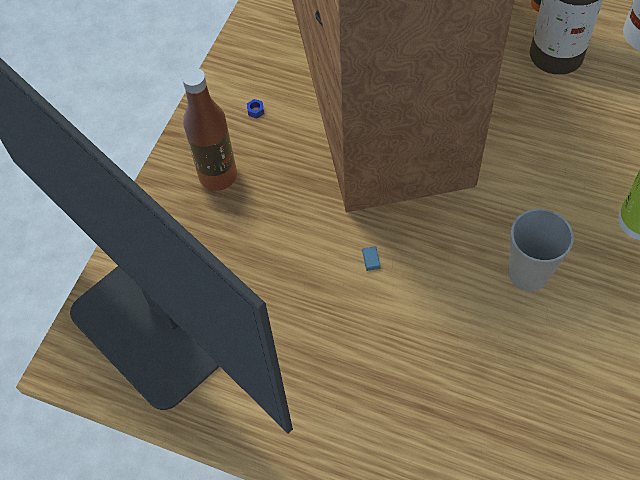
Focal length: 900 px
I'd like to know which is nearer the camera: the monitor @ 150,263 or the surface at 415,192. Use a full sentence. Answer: In the comparison between the monitor @ 150,263 and the surface at 415,192, the closer to the camera is the monitor @ 150,263.
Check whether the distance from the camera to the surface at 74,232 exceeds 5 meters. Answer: No
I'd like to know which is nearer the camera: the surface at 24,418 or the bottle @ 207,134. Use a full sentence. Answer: When the surface at 24,418 and the bottle @ 207,134 are compared by distance to the camera, the closer is the bottle @ 207,134.
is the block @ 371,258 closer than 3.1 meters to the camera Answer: Yes
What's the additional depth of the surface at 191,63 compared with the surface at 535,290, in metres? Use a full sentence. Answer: Relative to the camera, the surface at 191,63 is deeper than the surface at 535,290 by 1.41 meters.
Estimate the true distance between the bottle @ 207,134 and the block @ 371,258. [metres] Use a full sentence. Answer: Between the bottle @ 207,134 and the block @ 371,258, the distance is 0.29 meters.
